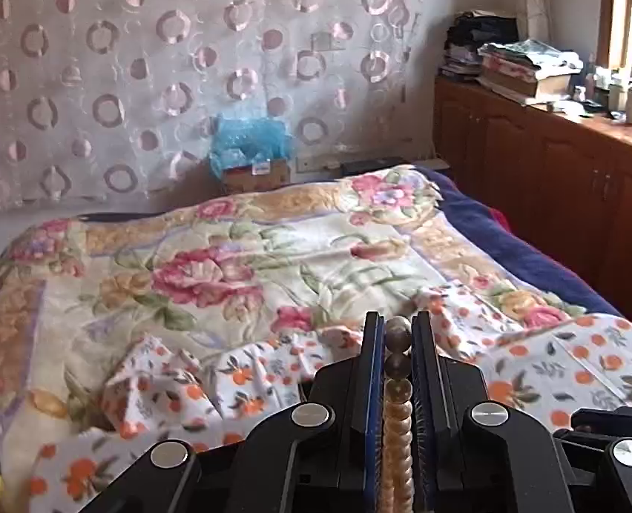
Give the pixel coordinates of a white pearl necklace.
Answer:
(395,480)

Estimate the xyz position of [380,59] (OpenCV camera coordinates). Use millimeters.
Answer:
(292, -946, 2039)

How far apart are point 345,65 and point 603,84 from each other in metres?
1.19

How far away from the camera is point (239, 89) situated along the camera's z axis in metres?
1.98

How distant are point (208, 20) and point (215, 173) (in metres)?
0.68

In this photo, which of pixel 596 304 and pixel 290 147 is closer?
pixel 596 304

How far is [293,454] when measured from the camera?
7.4 cm

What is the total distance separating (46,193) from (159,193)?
576 mm

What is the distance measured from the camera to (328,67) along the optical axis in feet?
6.61

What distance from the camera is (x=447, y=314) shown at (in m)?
0.81

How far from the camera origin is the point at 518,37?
6.141 feet

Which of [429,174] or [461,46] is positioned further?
[461,46]

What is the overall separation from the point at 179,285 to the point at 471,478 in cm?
110.6

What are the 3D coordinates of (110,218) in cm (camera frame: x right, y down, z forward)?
(-68.1, -10.9, 139.5)

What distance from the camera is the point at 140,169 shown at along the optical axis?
1.98 m

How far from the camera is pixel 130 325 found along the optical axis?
97.4 centimetres

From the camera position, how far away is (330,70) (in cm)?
202.2

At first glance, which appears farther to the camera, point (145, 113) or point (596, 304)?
point (145, 113)
